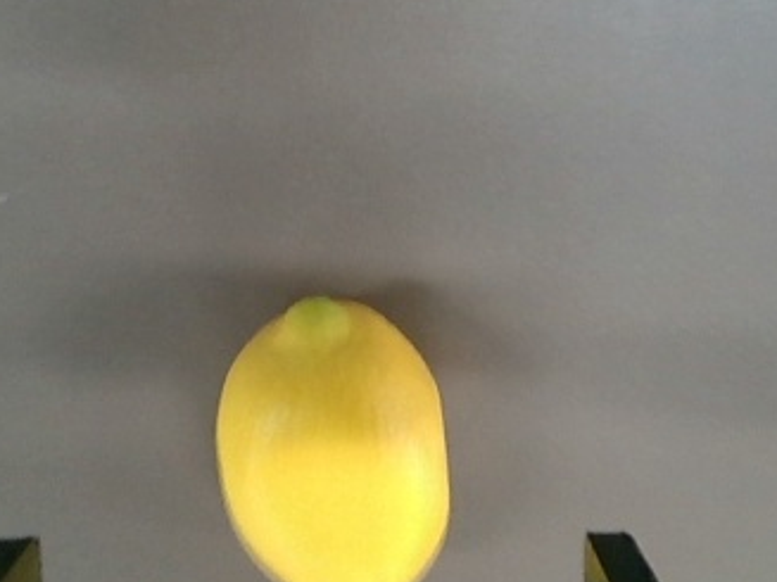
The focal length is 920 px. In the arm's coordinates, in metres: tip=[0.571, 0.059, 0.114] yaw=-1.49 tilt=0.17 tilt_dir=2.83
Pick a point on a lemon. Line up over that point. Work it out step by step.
Lemon: pixel (331, 457)
Going straight down, the gripper lands at: (347, 371)
Gap right in the picture ≈ -0.004 m
Gap up in the picture ≈ -0.021 m
Picture right, in the arm's axes = (cos(yaw), sin(yaw)) = (cos(-1.49), sin(-1.49)) = (0.081, -0.997)
Picture up, in the arm's axes = (-sin(yaw), cos(yaw)) = (0.997, 0.081)
Move = gap right * picture right + gap up * picture up = -0.004 * (0.081, -0.997) + (-0.021) * (0.997, 0.081) = (-0.021, 0.002) m
Goal = tip + move = (0.571, 0.059) + (-0.021, 0.002) = (0.550, 0.061) m
Distance to move = sqrt((-0.021)^2 + 0.002^2) = 0.021 m
Already lined up (within 0.02 m)? 0.021 >= 0.02, so no
